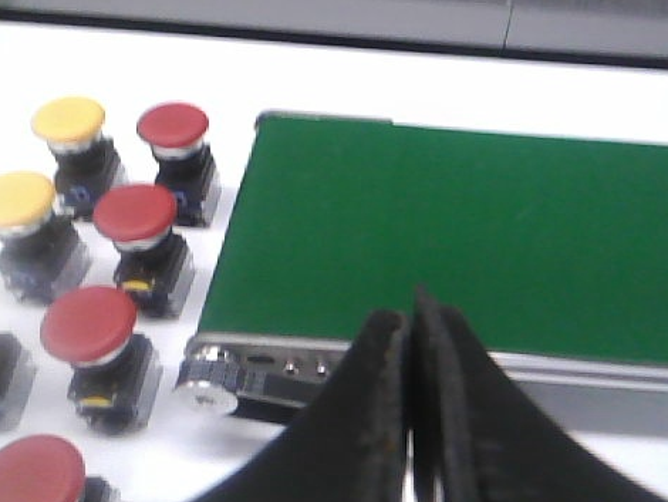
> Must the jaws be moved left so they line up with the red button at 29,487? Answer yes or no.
Yes.
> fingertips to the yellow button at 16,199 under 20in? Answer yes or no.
Yes.
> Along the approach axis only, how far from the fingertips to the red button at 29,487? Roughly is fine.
11cm.
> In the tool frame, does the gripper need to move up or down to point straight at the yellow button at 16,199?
Down.
